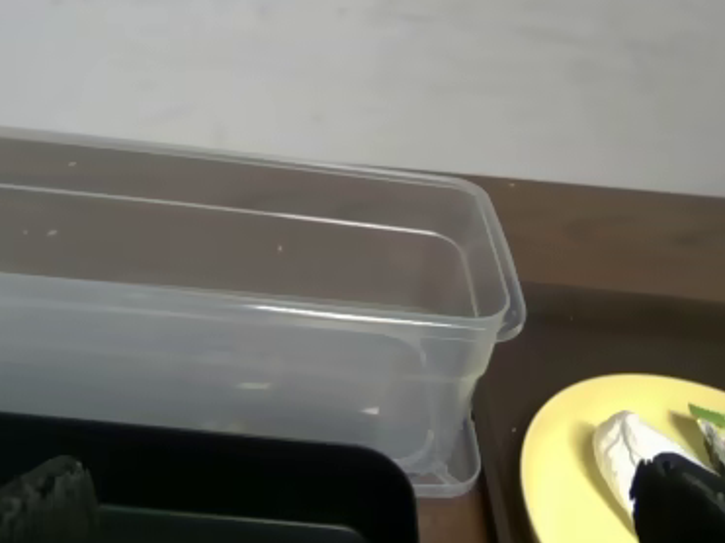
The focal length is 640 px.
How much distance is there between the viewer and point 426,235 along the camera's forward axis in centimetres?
35.3

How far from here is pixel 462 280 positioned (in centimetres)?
32.0

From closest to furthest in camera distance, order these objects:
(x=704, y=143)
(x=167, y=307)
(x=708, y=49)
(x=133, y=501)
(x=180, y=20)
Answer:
(x=167, y=307)
(x=133, y=501)
(x=180, y=20)
(x=708, y=49)
(x=704, y=143)

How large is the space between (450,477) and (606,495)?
0.076 meters

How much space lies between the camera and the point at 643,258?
1.701 ft

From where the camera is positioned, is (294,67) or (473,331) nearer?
(473,331)

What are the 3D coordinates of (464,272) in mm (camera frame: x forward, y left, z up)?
(321, -51, 0)

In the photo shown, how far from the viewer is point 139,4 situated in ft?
1.704

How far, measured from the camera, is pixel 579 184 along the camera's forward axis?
632mm

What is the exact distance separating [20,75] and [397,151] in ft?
1.111

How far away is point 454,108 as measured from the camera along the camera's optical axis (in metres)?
0.583

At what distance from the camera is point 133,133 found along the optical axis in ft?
1.897

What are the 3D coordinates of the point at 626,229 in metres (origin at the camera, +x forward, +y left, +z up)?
(0.560, -0.233, 0.037)

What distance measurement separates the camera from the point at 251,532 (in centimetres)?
26.3

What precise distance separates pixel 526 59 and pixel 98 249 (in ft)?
1.312

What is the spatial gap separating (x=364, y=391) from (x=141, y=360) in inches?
3.61

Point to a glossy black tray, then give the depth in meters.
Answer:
[221,471], 0.259 meters

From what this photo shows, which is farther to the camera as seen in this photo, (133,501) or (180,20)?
(180,20)
